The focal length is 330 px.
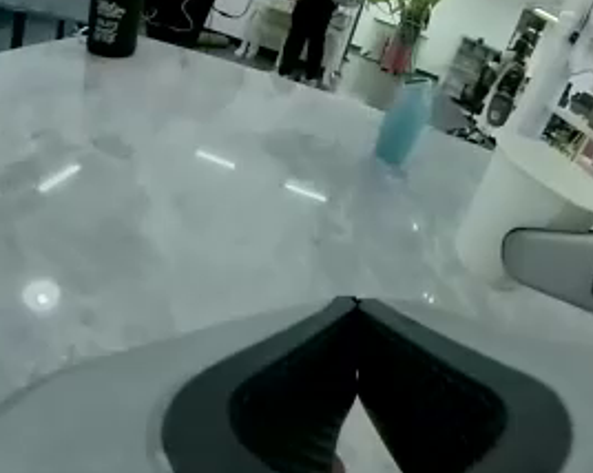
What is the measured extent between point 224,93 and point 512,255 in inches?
17.82

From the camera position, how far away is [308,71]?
285.2 centimetres

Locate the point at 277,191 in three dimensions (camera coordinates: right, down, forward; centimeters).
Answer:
(-1.9, -4.4, 33.0)

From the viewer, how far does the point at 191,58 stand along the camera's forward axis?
552 millimetres

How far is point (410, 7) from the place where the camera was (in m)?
0.30

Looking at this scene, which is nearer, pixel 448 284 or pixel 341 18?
pixel 448 284

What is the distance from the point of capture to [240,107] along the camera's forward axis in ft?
1.49

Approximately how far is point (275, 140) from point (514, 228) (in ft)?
1.04

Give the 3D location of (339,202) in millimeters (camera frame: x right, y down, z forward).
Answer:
(43, -34, 342)

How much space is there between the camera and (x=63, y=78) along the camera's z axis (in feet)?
1.23

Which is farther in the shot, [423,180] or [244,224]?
[423,180]

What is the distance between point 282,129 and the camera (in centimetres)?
43.3

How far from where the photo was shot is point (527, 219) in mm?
142

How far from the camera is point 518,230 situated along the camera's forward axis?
5.56 inches

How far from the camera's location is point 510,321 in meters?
0.26

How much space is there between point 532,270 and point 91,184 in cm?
31.0

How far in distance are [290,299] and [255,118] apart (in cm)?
28.5

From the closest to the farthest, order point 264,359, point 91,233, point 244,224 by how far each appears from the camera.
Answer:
point 264,359, point 91,233, point 244,224

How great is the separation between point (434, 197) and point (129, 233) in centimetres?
33.6

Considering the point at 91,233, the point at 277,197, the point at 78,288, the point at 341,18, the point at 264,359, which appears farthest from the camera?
the point at 341,18

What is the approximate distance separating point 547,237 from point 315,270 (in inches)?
6.73

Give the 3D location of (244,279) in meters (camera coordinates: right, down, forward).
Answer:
(-0.036, 0.030, 0.244)

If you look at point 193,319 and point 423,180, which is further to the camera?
point 423,180
